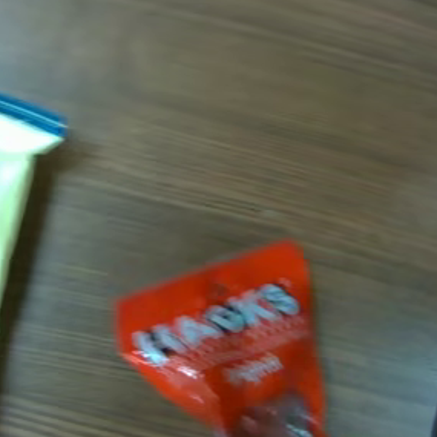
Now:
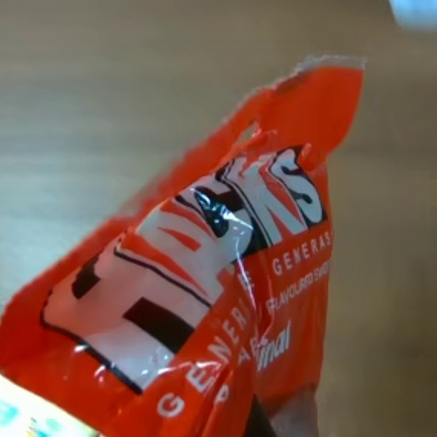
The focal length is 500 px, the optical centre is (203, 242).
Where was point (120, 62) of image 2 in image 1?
out of view
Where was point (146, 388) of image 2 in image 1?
moved
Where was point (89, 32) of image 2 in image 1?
out of view
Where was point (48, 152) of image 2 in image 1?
out of view
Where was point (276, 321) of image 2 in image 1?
on the gripper
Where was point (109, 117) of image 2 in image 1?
out of view
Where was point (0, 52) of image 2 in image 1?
out of view
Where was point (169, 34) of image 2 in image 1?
out of view
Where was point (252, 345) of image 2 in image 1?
on the gripper
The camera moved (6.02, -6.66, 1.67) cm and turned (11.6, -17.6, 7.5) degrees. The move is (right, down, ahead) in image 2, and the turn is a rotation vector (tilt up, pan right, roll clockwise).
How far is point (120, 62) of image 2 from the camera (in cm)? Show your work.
Match in image 1: out of view, so can't triangulate
Depth by eye ≈ 31.7 cm
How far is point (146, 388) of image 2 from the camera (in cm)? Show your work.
Match in image 1: it moved, so can't triangulate
Depth by eye ≈ 6.5 cm
